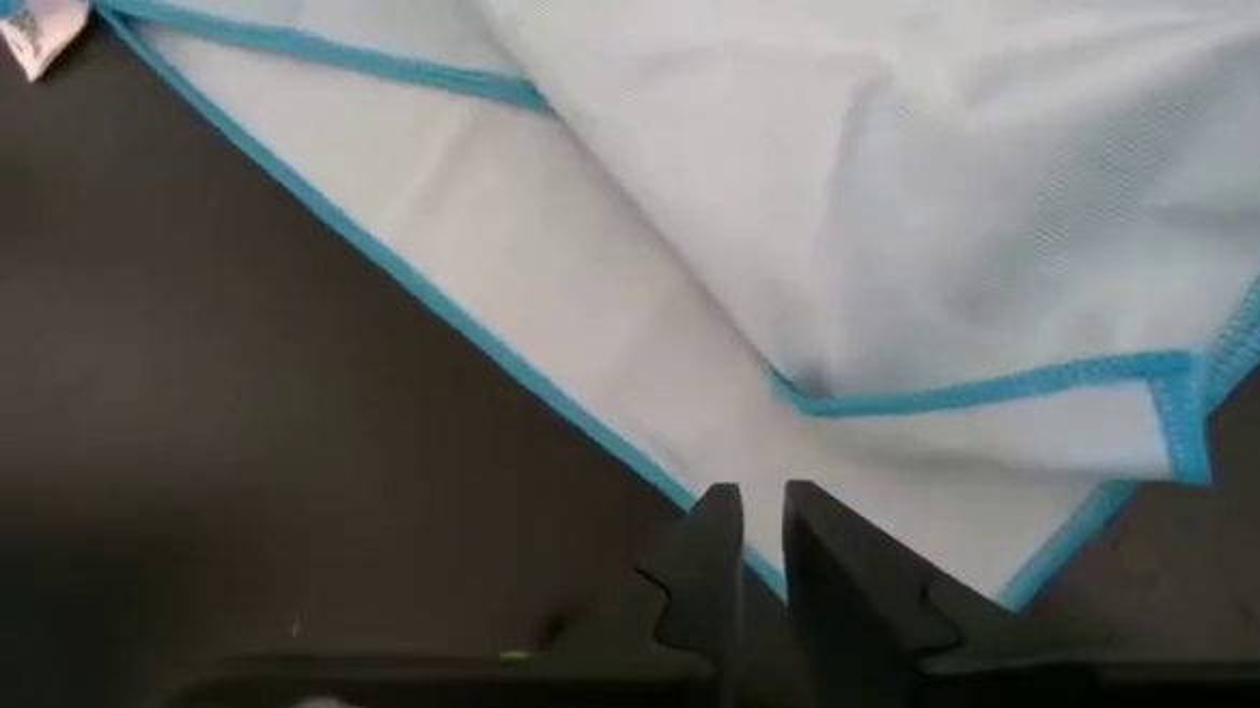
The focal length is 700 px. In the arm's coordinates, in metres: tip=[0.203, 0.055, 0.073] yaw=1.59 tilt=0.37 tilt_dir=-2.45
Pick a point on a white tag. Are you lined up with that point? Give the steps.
White tag: at (39, 41)
Spot straight below the gripper: (804, 441)
Offset right in the picture: about -0.251 m
Offset up in the picture: about 0.126 m
Picture right, in the arm's axes = (cos(yaw), sin(yaw)) = (cos(1.59), sin(1.59)) = (-0.019, 1.000)
Picture up, in the arm's axes = (-sin(yaw), cos(yaw)) = (-1.000, -0.019)
Move = offset right * picture right + offset up * picture up = -0.251 * (-0.019, 1.000) + 0.126 * (-1.000, -0.019) = (-0.121, -0.253) m
New position = tip + move = (0.203, 0.055) + (-0.121, -0.253) = (0.082, -0.198) m
Distance to move = sqrt((-0.121)^2 + (-0.253)^2) = 0.280 m
Lined up (within 0.02 m)? 0.280 >= 0.02, so no
